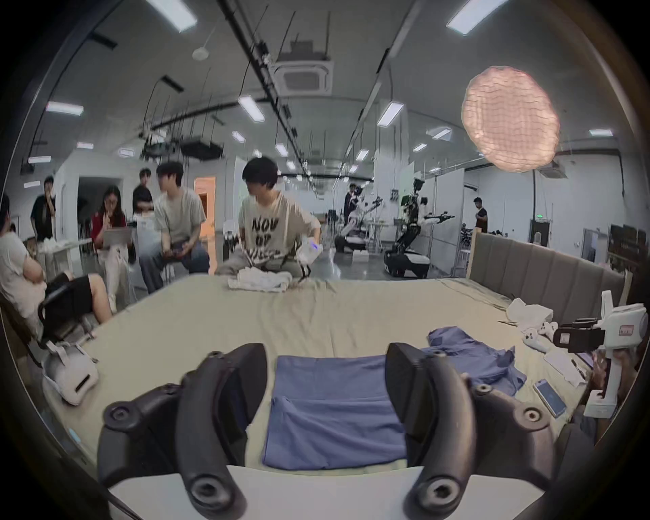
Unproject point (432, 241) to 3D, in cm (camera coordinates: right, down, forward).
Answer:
(210.5, -36.9, 341.4)

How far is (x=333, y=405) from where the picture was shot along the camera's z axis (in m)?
0.317

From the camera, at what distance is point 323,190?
7.436 meters

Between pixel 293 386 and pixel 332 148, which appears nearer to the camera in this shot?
pixel 293 386

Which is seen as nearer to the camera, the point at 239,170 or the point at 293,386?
the point at 293,386

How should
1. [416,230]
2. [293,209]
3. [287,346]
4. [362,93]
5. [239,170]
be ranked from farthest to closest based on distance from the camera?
1. [239,170]
2. [362,93]
3. [416,230]
4. [293,209]
5. [287,346]

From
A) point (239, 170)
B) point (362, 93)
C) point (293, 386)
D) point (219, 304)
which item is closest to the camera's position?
point (293, 386)

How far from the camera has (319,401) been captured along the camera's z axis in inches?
13.03

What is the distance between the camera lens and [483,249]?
102.2 centimetres

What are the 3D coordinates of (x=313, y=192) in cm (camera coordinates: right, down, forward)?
(-46.9, -274.9, 742.5)

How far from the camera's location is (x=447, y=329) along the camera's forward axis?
0.538 m

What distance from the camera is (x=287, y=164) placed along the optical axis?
23.491 ft

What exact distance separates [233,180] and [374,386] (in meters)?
7.509

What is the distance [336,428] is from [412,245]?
4.579m

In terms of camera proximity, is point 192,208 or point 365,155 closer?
point 192,208

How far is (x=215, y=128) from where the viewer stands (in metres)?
5.303

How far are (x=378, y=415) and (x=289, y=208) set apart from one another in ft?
4.088

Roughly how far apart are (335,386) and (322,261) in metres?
3.266

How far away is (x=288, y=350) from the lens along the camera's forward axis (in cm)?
49.8

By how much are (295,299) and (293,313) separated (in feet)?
0.414

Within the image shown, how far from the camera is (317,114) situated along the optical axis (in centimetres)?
578.4

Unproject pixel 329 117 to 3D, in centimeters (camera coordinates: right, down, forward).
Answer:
(14.7, -533.7, 588.3)

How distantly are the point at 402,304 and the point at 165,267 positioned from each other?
1791 mm
